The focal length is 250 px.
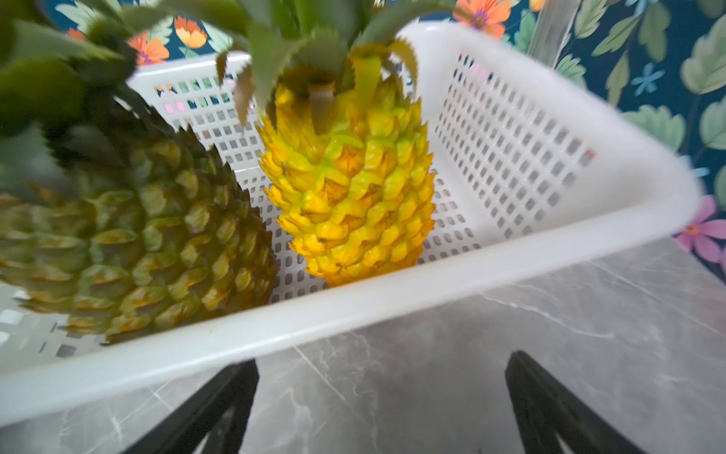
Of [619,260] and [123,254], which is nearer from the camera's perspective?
[123,254]

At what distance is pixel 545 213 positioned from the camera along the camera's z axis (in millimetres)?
165

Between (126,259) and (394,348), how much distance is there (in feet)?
0.474

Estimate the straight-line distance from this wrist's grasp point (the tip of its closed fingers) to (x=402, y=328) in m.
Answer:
0.085

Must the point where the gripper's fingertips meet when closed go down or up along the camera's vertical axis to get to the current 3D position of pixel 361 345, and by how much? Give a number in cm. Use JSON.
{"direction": "down", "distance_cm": 2.8}

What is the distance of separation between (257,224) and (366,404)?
120mm

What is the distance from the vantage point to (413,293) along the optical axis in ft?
0.270

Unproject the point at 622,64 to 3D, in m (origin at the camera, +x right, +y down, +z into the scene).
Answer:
(0.288, -0.170, 0.294)

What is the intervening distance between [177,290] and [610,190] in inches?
8.00

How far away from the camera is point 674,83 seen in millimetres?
247

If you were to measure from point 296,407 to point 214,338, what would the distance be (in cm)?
10.4

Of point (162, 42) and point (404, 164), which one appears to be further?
point (162, 42)

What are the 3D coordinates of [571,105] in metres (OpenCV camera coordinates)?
(0.114, -0.062, 0.147)

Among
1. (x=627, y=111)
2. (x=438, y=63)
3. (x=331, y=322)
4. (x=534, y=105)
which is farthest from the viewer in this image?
(x=627, y=111)

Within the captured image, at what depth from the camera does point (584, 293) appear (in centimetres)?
18.2

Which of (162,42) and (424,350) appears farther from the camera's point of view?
(162,42)

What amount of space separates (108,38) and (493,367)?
22.6 centimetres

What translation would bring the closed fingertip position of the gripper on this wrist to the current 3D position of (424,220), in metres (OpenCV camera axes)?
(0.027, -0.051, 0.049)

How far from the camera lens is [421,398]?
150 millimetres

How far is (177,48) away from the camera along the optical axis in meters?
0.365

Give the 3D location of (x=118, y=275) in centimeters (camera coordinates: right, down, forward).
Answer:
(-9.2, 1.8, 9.1)

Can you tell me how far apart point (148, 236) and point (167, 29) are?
410 millimetres

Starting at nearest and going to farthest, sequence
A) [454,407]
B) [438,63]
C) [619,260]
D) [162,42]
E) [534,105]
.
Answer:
[454,407] → [534,105] → [619,260] → [438,63] → [162,42]

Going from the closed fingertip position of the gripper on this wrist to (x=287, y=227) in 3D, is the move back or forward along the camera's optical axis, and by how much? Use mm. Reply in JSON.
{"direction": "forward", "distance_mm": 37}

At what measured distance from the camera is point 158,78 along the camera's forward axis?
0.769 feet

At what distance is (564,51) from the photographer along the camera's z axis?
0.372 metres

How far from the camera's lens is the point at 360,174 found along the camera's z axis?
108 millimetres
